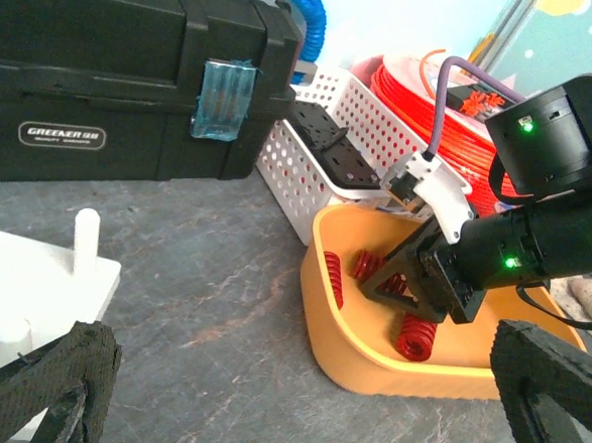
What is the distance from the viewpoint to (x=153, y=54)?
30.3 centimetres

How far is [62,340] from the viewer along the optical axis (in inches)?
3.22

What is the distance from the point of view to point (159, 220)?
363 millimetres

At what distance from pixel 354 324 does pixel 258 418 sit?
0.121 m

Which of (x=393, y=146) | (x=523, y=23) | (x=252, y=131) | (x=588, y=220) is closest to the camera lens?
(x=588, y=220)

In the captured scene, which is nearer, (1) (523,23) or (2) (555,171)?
(2) (555,171)

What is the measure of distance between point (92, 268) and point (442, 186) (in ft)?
0.860

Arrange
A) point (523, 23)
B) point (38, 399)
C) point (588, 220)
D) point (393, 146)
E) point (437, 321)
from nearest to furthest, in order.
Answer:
point (38, 399) → point (588, 220) → point (437, 321) → point (393, 146) → point (523, 23)

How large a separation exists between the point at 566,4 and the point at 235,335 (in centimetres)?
76.9

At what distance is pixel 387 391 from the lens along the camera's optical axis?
0.946 feet

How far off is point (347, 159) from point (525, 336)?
0.448 metres

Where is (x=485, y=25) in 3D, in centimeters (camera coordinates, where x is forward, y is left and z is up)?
(73.0, -36.0, 37.2)

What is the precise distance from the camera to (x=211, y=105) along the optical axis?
1.129 ft

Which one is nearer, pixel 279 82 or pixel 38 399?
pixel 38 399

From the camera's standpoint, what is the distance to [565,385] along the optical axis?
0.067 metres

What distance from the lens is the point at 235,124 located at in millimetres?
371

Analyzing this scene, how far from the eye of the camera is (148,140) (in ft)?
1.168

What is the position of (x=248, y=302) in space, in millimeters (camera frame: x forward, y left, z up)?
(328, 39, -67)

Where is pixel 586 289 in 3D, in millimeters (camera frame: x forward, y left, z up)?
(480, -366, -86)

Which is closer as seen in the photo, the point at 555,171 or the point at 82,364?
the point at 82,364

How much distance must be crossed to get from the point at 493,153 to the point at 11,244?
0.517m

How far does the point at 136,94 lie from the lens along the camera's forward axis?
1.022 feet

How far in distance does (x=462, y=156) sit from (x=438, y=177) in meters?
0.236
